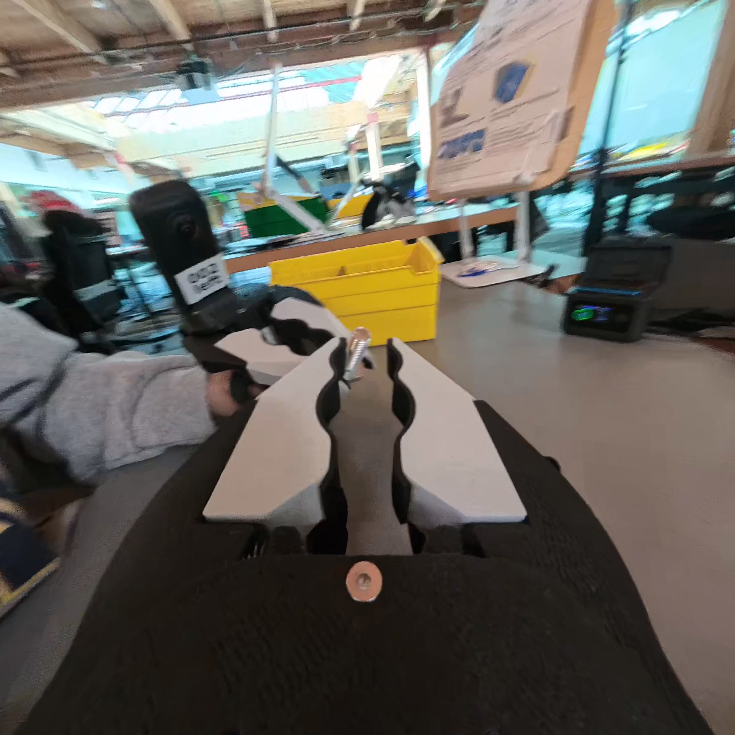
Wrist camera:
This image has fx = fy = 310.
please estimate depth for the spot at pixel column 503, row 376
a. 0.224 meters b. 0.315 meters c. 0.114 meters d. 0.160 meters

b.

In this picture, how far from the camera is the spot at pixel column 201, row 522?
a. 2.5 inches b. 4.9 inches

a.

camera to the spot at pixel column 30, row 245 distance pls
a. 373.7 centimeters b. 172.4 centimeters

b.

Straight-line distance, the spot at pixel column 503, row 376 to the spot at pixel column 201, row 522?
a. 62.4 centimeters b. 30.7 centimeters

b.

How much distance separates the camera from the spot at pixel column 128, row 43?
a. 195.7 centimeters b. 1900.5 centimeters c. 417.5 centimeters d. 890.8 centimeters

c.

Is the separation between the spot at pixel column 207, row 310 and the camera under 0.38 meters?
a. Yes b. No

a.

